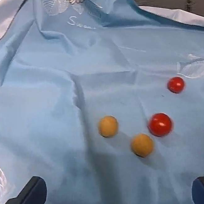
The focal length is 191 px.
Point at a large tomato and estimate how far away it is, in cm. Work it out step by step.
Position in the image: (160, 124)
Opposite edges: (150, 118), (170, 131)
Size in pixels = √((170 − 150)² + (131 − 118)²) = 24 px
Actual size ≈ 3.2 cm
Distance = focal length × actual size / size in pixels = 191 × 3.2 / 24 = 25.5 cm
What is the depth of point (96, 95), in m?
0.290
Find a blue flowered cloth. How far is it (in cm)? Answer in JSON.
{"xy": [65, 53], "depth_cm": 34.9}
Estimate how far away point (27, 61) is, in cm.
32.6
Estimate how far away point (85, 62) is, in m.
0.306
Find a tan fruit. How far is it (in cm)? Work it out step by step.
Position in the image: (108, 125)
Opposite edges: (108, 116), (108, 137)
Size in pixels = 137 − 116 = 21 px
Actual size ≈ 2.7 cm
Distance = focal length × actual size / size in pixels = 191 × 2.7 / 21 = 24.6 cm
